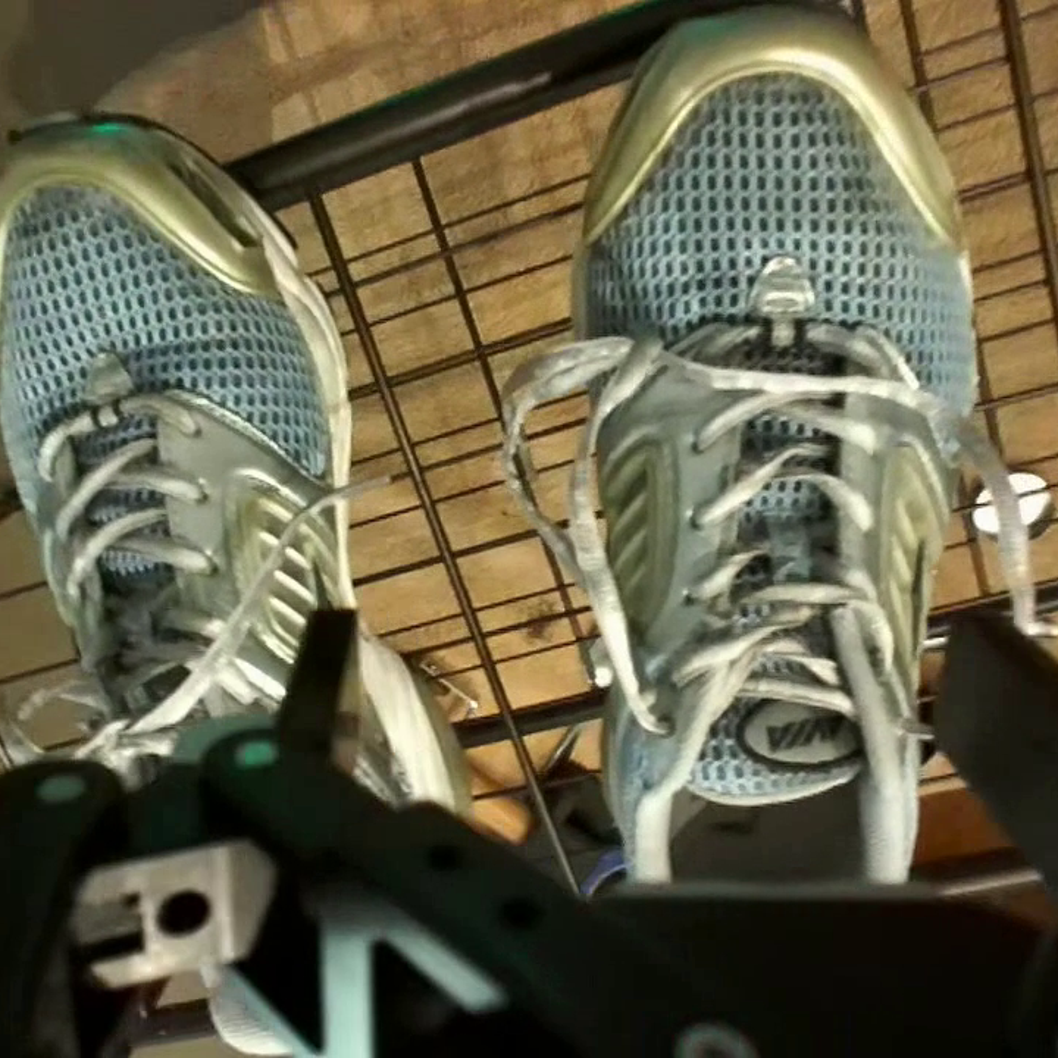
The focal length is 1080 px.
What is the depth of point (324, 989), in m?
0.100
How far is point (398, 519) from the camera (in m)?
0.688
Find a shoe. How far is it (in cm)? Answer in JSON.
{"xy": [156, 325], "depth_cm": 27.5}
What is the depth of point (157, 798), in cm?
11.4
